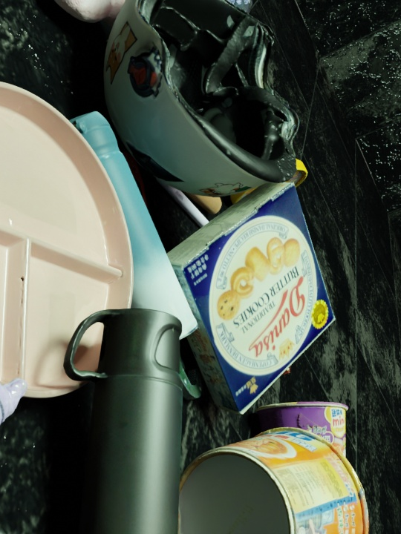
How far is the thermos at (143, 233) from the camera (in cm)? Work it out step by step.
Edge pixels: (85, 113), (181, 337)
Actual size across the view ≈ 22.2 cm
Size in the image = √((181 − 85)² + (337 − 113)²) = 244 px
Focal length ≈ 680 px
Distance from the camera = focal length × actual size / size in the image = 680 × 22.2 / 244 = 61.9 cm
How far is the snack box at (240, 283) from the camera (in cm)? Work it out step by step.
Edge pixels: (291, 183), (239, 412)
Actual size across the view ≈ 25.0 cm
Size in the image = √((291 − 239)² + (412 − 183)²) = 235 px
Distance from the camera = focal length × actual size / size in the image = 680 × 25.0 / 235 = 72.3 cm
